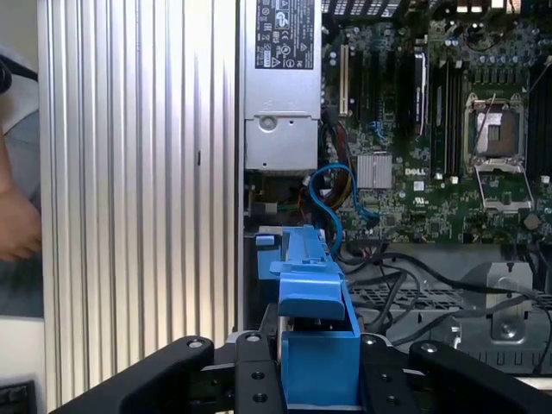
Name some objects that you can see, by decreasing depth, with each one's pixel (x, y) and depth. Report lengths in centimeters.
1. black cable: [385, 279], 44.6 cm
2. black cable: [391, 255], 44.2 cm
3. black cable: [538, 284], 43.6 cm
4. black cable: [354, 260], 43.4 cm
5. green motherboard: [463, 175], 42.9 cm
6. CPU socket: [494, 144], 42.8 cm
7. blue cable: [376, 126], 42.4 cm
8. blue cable: [334, 250], 34.8 cm
9. black cable: [511, 303], 32.6 cm

